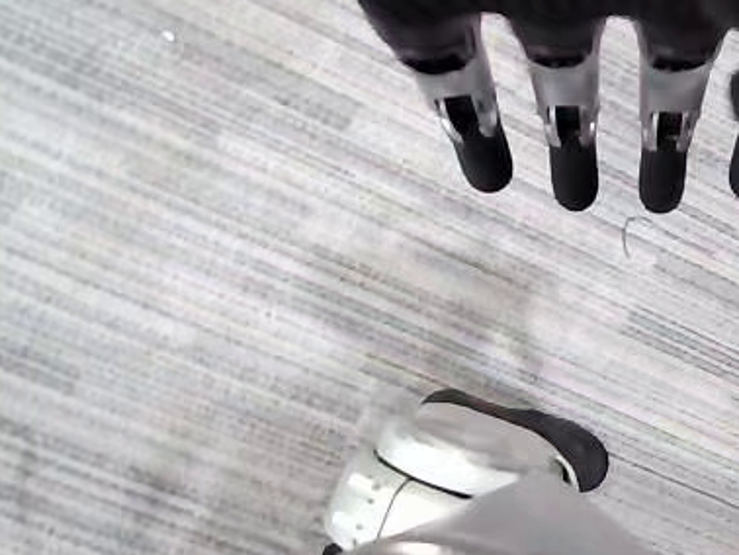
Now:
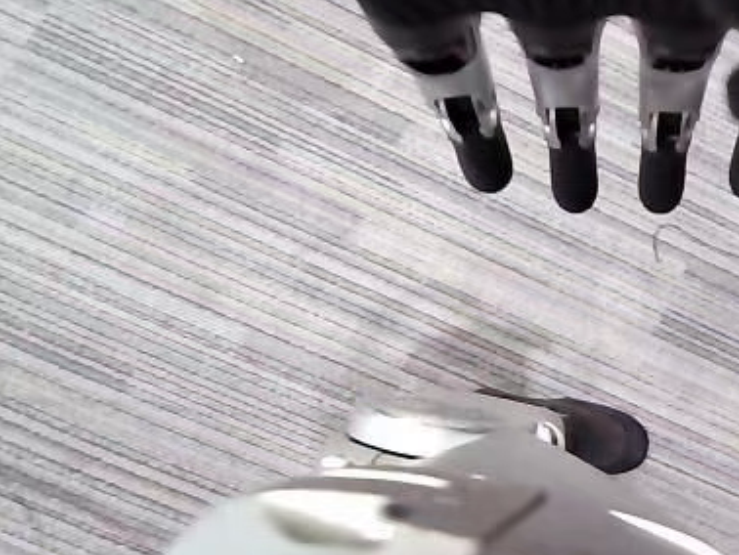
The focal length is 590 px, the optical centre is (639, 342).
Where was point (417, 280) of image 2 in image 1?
[373, 277]
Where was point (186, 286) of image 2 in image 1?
[129, 285]
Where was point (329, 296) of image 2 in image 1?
[280, 294]
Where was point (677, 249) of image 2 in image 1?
[647, 243]
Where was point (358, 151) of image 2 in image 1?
[305, 138]
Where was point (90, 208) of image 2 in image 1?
[23, 203]
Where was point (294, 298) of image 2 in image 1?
[243, 296]
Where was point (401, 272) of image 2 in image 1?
[356, 269]
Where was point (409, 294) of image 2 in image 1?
[365, 291]
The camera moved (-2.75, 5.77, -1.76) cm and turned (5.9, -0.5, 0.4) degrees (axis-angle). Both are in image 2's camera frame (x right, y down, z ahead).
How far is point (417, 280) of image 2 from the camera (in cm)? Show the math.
Same point in image 1: (373, 277)
Lens distortion: small
Corrected for the turn = (373, 277) rotated by (-5.9, 0.5, -0.4) degrees = (380, 340)
Disparity in y = 340 - 280 = 60 px
Pixels from centre = 340 - 342 = -2 px
Depth = (focal length × move down - pixels from centre × move ahead) / disparity = (590 × 5.77 - (-2) × (-1.76)) / 60 = (3404.3 - 3.52) / 60 = 3400.78 / 60 = 56.7 cm
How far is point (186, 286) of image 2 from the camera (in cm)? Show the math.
Same point in image 1: (129, 285)
Lens distortion: small
Corrected for the turn = (129, 285) rotated by (-5.9, 0.5, -0.4) degrees = (140, 350)
Disparity in y = 350 - 286 = 64 px
Pixels from centre = 350 - 342 = 8 px
Depth = (focal length × move down - pixels from centre × move ahead) / disparity = (590 × 5.77 - 8 × (-1.76)) / 64 = (3404.3 - (-14.08)) / 64 = 3418.38 / 64 = 53.4 cm
